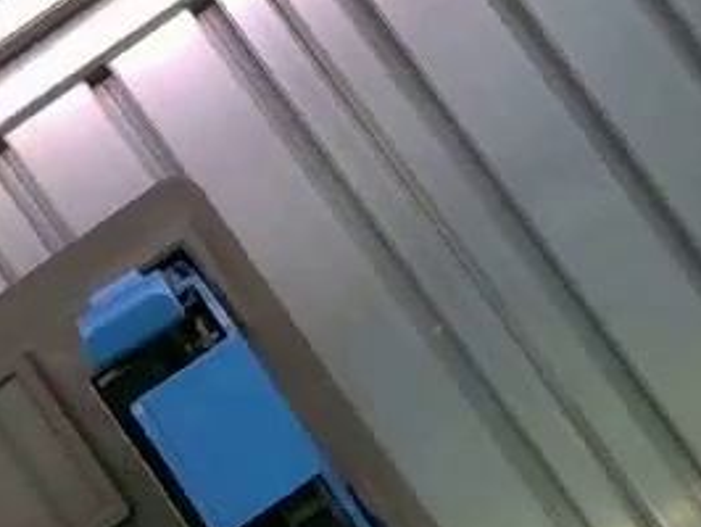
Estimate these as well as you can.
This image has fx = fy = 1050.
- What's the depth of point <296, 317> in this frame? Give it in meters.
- Roughly 0.327m.
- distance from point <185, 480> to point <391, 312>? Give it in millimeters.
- Roughly 172mm.
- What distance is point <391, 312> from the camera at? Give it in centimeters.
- Roughly 33.3cm.
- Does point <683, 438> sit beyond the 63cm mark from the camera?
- No.
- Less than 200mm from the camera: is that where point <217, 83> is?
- No.
